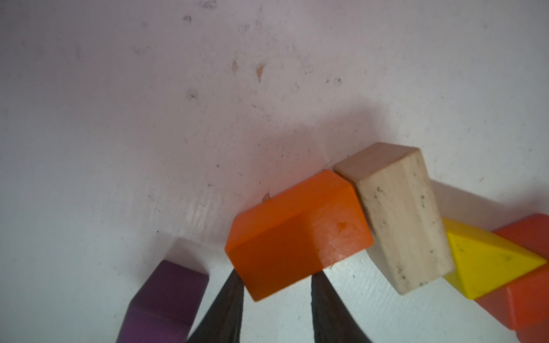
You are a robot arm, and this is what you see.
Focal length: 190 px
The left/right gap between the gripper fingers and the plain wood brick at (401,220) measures 2.1 in right.
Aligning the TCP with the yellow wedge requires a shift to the right.
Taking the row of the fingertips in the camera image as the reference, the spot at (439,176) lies above it.
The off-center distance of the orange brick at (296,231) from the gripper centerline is 0.4 in right.
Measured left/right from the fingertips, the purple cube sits 2.1 in left.
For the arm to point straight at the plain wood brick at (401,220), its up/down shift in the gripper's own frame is 1.3 in up.
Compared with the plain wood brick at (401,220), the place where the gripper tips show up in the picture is lower.
